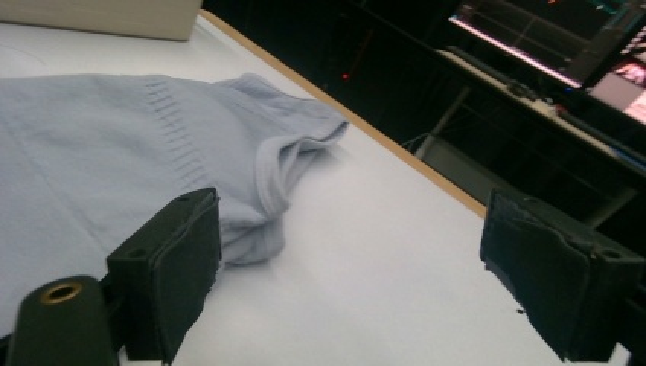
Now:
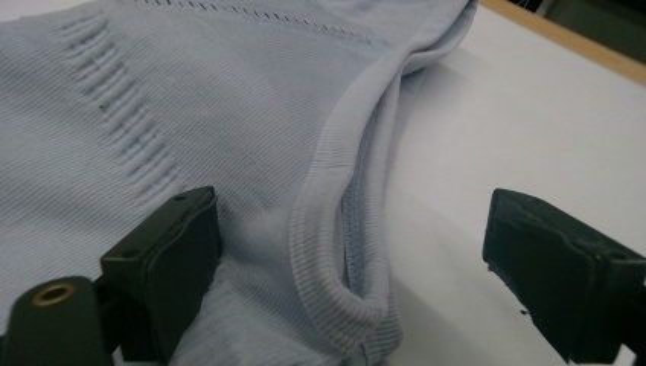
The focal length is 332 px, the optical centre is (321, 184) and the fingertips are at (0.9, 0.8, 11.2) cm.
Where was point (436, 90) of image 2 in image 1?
[323, 164]
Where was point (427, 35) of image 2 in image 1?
[318, 132]
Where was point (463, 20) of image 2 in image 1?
[339, 132]
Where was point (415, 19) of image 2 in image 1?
[312, 126]
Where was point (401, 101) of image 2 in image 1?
[299, 160]
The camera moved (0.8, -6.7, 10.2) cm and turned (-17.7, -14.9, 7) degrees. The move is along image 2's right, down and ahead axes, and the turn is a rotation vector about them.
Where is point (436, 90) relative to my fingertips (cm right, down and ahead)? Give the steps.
In image 1: (323, 164)
Lens distortion: small
Corrected for the turn = (323, 164) rotated by (17.7, 14.9, -7) degrees = (406, 47)
Parallax in y = 47 - 90 = -43 px
Pixels from centre = 47 - 184 = -137 px
Depth = (focal length * move down - pixels from centre * move ahead) / parallax = (332 * (-6.7) - (-137) * 10.2) / (-43) = (-2224.4 - (-1397.4)) / (-43) = -827 / (-43) = 19.2 cm
Right of the camera = (x - centre x) * depth / focal length = (436 - 321) * 19.2 / 332 = 6.7 cm
Down from the camera = (y - centre y) * depth / focal length = (90 - 184) * 19.2 / 332 = -5.4 cm
From the fingertips = (right, down, depth) - fingertips = (6.7, -5.4, 19.2) - (0.9, 0.8, 11.2) = (5.8, -6.2, 8.0) cm
Would the fingertips close on that exact spot? no
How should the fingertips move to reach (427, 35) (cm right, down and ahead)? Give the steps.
In image 1: (318, 132)
Lens distortion: small
Corrected for the turn = (318, 132) rotated by (17.7, 14.9, -7) degrees = (397, 9)
Parallax in x = 397 - 427 = -30 px
Pixels from centre = 397 - 321 = 76 px
Depth = (focal length * move right - pixels from centre * move ahead) / parallax = (332 * 0.8 - 76 * 10.2) / (-30) = (265.6 - 775.2) / (-30) = -509.6 / (-30) = 17.0 cm
Right of the camera = (x - centre x) * depth / focal length = (427 - 321) * 17.0 / 332 = 5.4 cm
Down from the camera = (y - centre y) * depth / focal length = (35 - 184) * 17.0 / 332 = -7.6 cm
From the fingertips = (right, down, depth) - fingertips = (5.4, -7.6, 17.0) - (0.9, 0.8, 11.2) = (4.5, -8.4, 5.8) cm
Would the fingertips close on that exact spot? no
